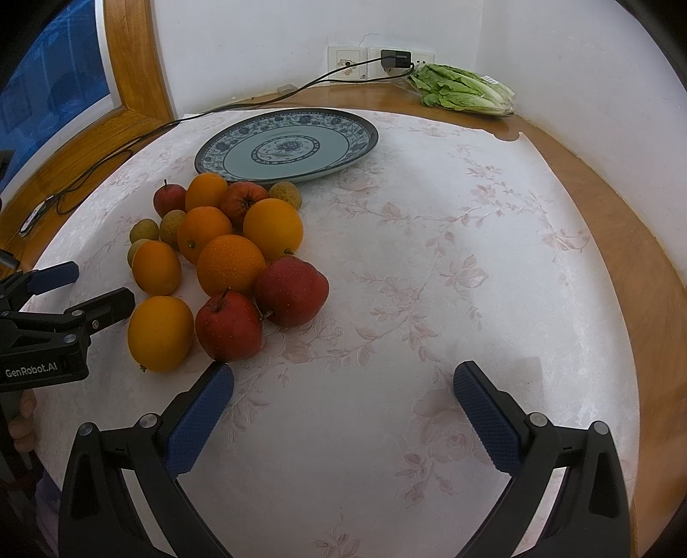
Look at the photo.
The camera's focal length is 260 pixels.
Q1. Now find how far the point at <346, 163> is from the point at <444, 487>. Give it in centimeters.
A1. around 20.5 cm

Q2. If you measured straight from the point at <159, 115> to the point at <333, 438> with a ruler, what would you get? Give it in centimeters.
A2. around 59.5 cm

Q3. I want to know how far the point at <458, 241> is from the point at <386, 429>. Give it in centimeters.
A3. around 12.4 cm

Q4. Please report the distance between the lens and the point at <346, 163>. Give it in centimeters.
A4. around 18.0 cm

Q5. Does the point at <458, 241> fall at a range of less than 9 cm from the camera?
A5. no

Q6. whats closer to the camera the point at <159, 115> or the point at <444, 487>
A6. the point at <444, 487>

Q7. What's the depth to the point at <171, 380>? Give it in centimeters.
A7. around 10.9 cm

